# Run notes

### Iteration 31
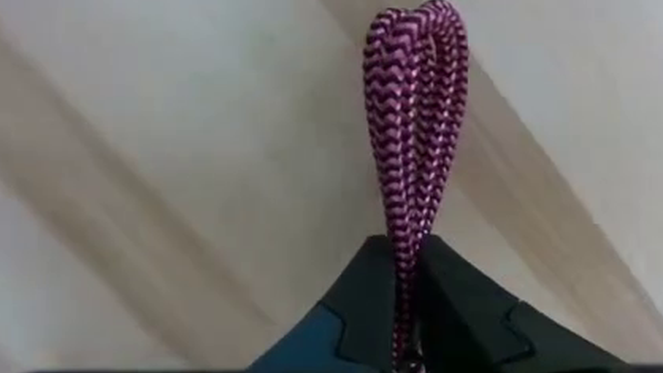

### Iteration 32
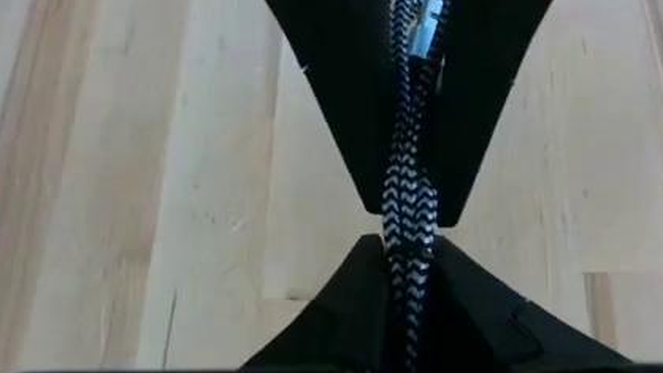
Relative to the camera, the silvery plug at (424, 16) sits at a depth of 105 mm.
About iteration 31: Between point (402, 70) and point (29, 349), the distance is 113 mm.
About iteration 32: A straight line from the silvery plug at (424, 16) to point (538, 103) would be 150 mm long.
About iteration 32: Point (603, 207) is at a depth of 217 mm.
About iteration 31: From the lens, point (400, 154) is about 96 mm away.
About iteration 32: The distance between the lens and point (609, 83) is 236 mm.
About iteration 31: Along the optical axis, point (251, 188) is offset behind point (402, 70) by 26 mm.
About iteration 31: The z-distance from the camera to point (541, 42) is 111 mm.
